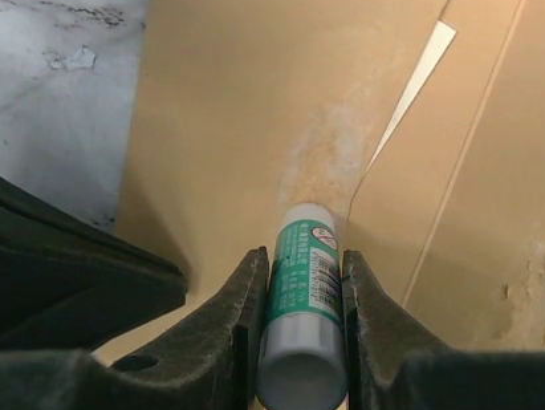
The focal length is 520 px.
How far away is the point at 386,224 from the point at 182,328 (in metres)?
0.09

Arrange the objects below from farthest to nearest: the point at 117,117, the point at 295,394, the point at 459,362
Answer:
the point at 117,117 → the point at 295,394 → the point at 459,362

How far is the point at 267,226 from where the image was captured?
0.598 ft

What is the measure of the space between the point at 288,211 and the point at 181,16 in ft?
0.24

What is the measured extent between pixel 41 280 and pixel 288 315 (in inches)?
3.17

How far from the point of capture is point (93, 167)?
0.20 metres

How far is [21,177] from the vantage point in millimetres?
210

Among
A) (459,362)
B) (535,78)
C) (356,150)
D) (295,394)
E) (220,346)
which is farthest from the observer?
(356,150)

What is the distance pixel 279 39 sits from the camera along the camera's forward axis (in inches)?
6.43

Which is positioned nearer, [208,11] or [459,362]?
[459,362]

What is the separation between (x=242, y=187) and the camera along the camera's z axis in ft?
0.60

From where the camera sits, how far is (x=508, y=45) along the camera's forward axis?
14.3cm

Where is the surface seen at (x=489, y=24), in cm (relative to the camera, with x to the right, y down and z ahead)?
(6.3, -5.2, 14.3)

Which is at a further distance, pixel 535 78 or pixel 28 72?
pixel 28 72

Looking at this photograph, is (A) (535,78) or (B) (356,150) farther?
(B) (356,150)

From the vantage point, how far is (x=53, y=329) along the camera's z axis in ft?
0.55

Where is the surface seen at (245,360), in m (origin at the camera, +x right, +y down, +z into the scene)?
(-0.005, 0.029, 0.100)

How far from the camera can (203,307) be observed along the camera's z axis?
10.6cm

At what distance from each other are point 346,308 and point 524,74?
0.09m

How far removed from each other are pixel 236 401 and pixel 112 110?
0.422 feet

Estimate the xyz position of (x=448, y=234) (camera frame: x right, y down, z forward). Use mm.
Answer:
(57, 9, 163)

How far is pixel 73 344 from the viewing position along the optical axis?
0.17 m

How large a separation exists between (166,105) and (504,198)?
0.12 meters
